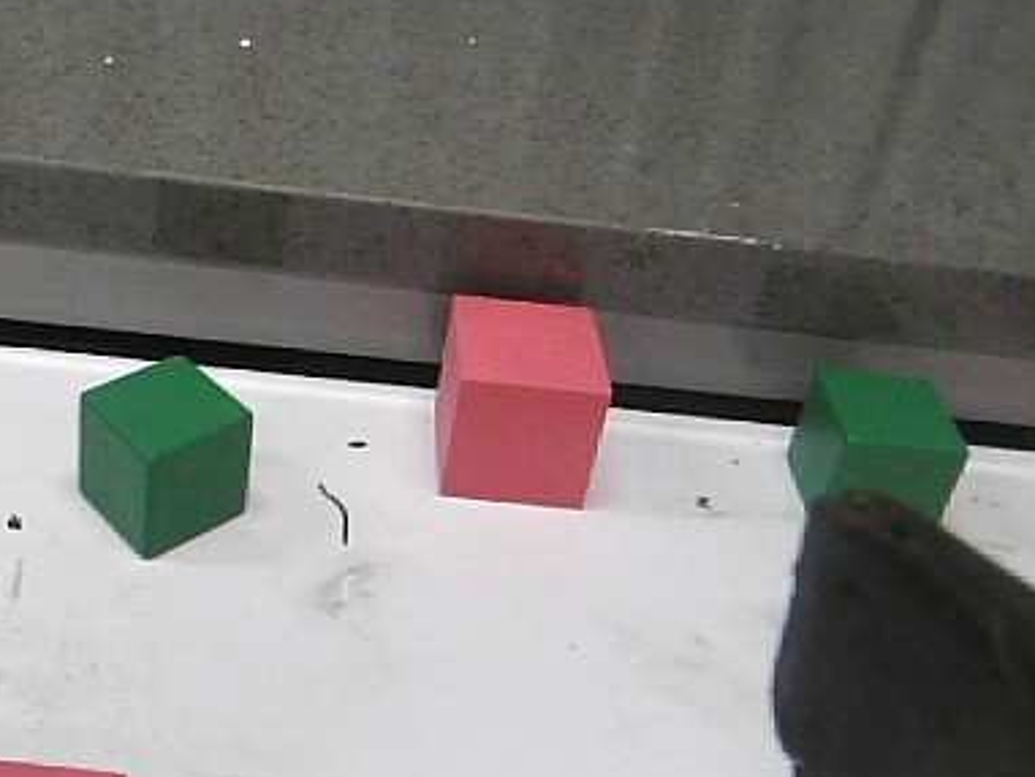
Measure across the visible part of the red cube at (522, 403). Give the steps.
Real span: about 8.2 cm
Edge pixels: (512, 501), (533, 301)
Apparent span = sqrt((533 - 512)^2 + (501 - 301)^2) = 201 px
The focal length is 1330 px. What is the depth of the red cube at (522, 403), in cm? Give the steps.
Distance = focal length * real span / apparent span = 1330 * 8.2 / 201 = 54.3 cm
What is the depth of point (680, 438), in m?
0.588
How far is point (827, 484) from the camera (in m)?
0.537
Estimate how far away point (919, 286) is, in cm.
55.9
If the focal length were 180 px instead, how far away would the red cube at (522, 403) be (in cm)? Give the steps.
Distance = focal length * real span / apparent span = 180 * 8.2 / 201 = 7.3 cm
